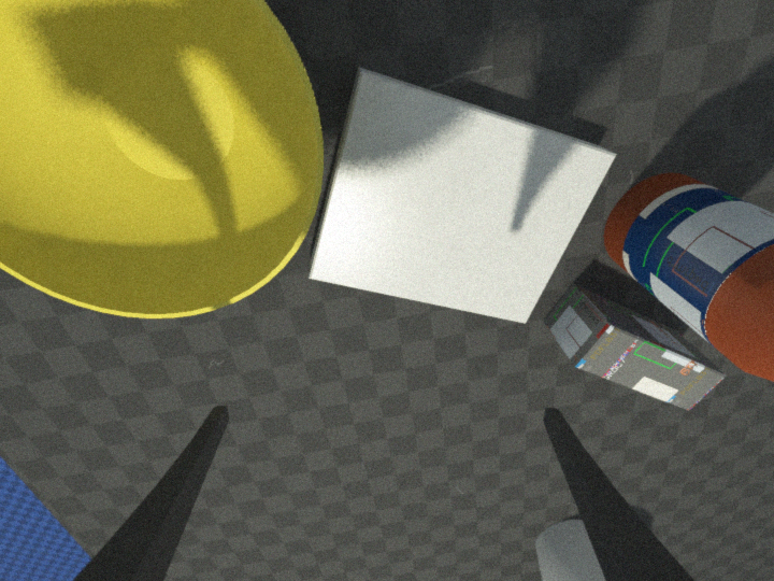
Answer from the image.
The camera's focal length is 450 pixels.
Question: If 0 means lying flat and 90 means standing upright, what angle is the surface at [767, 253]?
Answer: 89 deg

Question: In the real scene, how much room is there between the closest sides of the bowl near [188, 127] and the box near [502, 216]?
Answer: 0.5 inches

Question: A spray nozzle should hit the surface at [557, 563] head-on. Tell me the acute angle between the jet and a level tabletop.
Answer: 9 deg

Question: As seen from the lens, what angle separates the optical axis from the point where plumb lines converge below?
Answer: 31 deg

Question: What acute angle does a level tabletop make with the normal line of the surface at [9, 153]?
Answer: 37 deg

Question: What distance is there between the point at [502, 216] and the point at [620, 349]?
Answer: 2.9 inches

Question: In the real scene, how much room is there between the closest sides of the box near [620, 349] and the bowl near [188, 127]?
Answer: 4.8 inches

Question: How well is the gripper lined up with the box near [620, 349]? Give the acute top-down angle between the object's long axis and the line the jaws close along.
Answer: 27 deg

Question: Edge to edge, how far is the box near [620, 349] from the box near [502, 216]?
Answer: 0.7 inches

